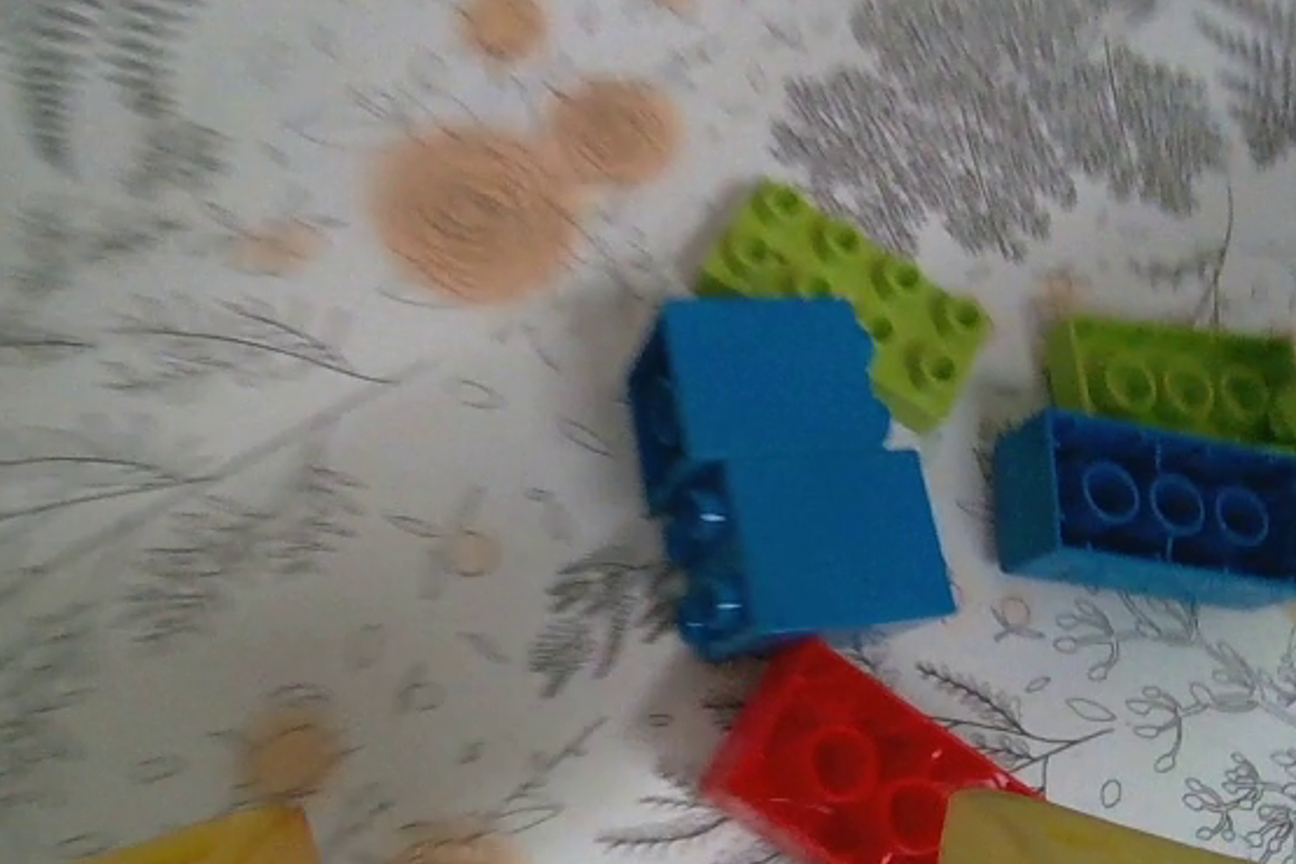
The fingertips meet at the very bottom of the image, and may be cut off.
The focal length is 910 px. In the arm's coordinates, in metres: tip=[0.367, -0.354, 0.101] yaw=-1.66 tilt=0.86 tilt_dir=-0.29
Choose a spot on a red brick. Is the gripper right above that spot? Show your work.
Red brick: at (848, 781)
Where the gripper would land: (533, 860)
Gap right in the picture ≈ 0.052 m
Gap up in the picture ≈ 0.012 m
Picture right, in the arm's axes = (cos(yaw), sin(yaw)) = (cos(-1.66), sin(-1.66)) = (-0.089, -0.996)
Picture up, in the arm's axes = (-sin(yaw), cos(yaw)) = (0.996, -0.089)
Move = gap right * picture right + gap up * picture up = 0.052 * (-0.089, -0.996) + 0.012 * (0.996, -0.089) = (0.007, -0.053) m
Goal = tip + move = (0.367, -0.354) + (0.007, -0.053) = (0.374, -0.407) m
Distance to move = sqrt(0.007^2 + (-0.053)^2) = 0.053 m
Lined up (within 0.02 m)? 0.053 >= 0.02, so no
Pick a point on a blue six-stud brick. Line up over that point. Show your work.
Blue six-stud brick: at (1152, 500)
Where the gripper would land: (533, 860)
Gap right in the picture ≈ 0.125 m
Gap up in the picture ≈ 0.068 m
Picture right, in the arm's axes = (cos(yaw), sin(yaw)) = (cos(-1.66), sin(-1.66)) = (-0.089, -0.996)
Picture up, in the arm's axes = (-sin(yaw), cos(yaw)) = (0.996, -0.089)
Move = gap right * picture right + gap up * picture up = 0.125 * (-0.089, -0.996) + 0.068 * (0.996, -0.089) = (0.057, -0.131) m
Goal = tip + move = (0.367, -0.354) + (0.057, -0.131) = (0.424, -0.485) m
Distance to move = sqrt(0.057^2 + (-0.131)^2) = 0.143 m
Lined up to begin with (within 0.02 m)? 0.143 >= 0.02, so no
